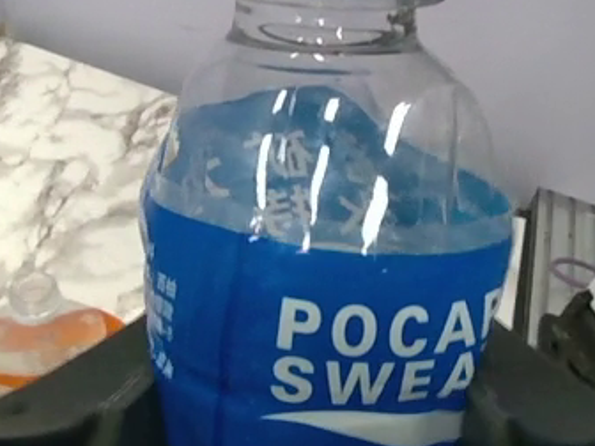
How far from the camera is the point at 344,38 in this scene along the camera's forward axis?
77 millimetres

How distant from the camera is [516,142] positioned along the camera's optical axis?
2.751 feet

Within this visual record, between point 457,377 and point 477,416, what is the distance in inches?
0.47

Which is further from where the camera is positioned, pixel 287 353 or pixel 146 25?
pixel 146 25

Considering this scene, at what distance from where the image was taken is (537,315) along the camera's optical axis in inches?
28.72

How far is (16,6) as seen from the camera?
3.099 ft

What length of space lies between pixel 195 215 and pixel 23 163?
74.9 cm

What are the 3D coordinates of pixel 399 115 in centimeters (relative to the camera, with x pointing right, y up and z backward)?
(1.1, 1.2, -7.5)

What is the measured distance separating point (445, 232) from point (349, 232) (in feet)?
0.036

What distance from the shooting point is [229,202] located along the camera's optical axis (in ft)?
0.261

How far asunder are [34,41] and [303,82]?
0.999 m

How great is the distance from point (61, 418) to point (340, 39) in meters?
0.050

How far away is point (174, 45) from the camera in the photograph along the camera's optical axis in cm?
90.7

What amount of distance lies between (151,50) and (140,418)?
0.902 metres

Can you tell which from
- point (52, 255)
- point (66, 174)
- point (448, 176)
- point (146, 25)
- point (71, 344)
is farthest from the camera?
point (146, 25)

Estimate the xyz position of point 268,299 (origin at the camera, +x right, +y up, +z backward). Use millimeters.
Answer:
(-3, -9, -80)

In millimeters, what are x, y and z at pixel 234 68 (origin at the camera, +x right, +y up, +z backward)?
(-7, 18, -81)

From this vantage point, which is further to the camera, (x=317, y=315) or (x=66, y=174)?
(x=66, y=174)

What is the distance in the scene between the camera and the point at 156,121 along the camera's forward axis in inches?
33.70

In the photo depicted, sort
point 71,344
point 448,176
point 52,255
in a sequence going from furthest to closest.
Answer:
point 52,255
point 71,344
point 448,176

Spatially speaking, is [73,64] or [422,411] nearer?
[422,411]

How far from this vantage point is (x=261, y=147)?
7.6 centimetres

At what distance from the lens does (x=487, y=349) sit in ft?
0.311
